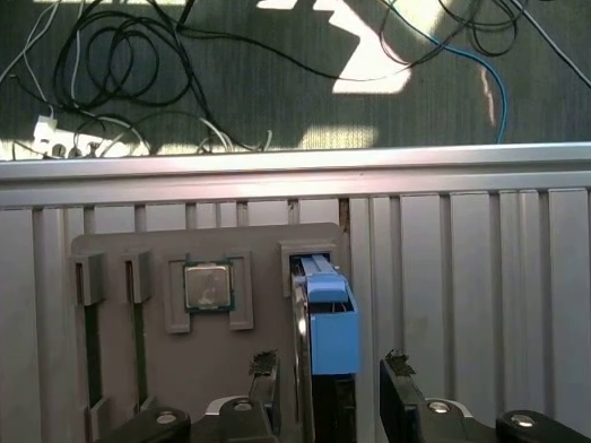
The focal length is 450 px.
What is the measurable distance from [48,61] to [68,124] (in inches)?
6.92

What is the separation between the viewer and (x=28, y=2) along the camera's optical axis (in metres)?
1.141

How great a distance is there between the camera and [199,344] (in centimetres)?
34.2

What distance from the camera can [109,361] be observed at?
0.339m

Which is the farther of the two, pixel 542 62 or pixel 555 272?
pixel 542 62

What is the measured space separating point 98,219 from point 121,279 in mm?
58

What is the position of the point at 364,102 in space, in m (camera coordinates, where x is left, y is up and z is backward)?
(-0.179, 0.310, -1.153)

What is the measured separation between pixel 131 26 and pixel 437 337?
1.128m

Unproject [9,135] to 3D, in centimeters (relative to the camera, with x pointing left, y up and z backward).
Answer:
(74.6, 22.5, -114.5)

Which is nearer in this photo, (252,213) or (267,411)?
(267,411)

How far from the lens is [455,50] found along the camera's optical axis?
114.7 cm

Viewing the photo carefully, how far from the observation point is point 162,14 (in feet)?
3.745

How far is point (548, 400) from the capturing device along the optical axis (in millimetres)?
356

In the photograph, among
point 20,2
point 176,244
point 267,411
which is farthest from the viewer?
point 20,2

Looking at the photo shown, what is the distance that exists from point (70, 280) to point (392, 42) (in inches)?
41.78

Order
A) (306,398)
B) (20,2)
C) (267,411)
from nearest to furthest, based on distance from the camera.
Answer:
(267,411), (306,398), (20,2)

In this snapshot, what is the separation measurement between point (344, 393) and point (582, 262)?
262 mm

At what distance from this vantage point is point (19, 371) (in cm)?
34.5

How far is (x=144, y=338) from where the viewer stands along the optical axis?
1.121 ft

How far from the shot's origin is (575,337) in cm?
35.5

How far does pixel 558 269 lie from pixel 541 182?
2.76 inches

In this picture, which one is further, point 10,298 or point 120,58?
point 120,58

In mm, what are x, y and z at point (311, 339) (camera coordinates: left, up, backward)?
(-7, -50, -191)
